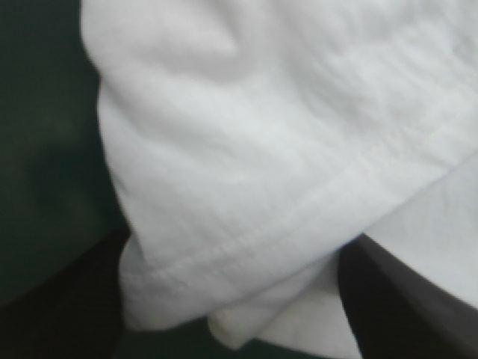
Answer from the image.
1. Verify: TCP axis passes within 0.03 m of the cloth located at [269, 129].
No.
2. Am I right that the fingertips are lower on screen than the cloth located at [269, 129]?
Yes.
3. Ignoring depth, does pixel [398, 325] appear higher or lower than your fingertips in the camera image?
Lower.
